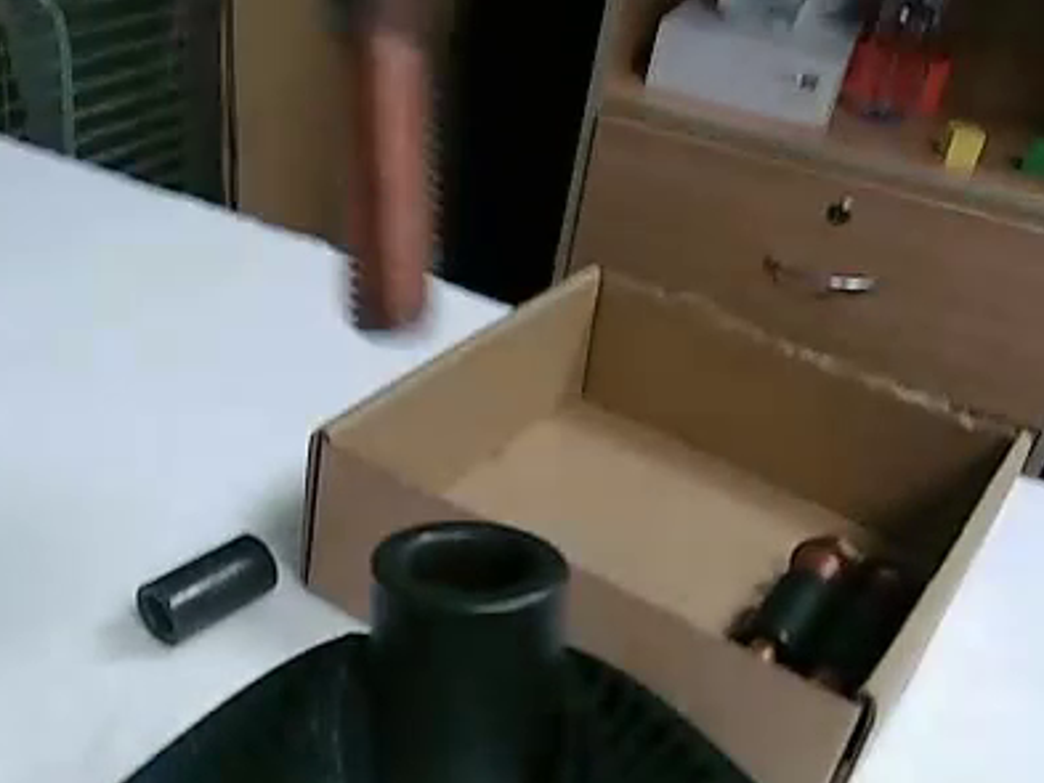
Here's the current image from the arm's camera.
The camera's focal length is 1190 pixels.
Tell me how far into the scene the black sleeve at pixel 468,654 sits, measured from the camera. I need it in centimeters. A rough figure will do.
12 cm
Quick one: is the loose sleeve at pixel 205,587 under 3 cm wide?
yes
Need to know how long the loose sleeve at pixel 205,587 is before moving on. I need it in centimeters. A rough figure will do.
4 cm
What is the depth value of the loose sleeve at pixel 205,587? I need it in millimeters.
304 mm
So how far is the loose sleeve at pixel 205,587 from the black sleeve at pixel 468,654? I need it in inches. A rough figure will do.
8 in
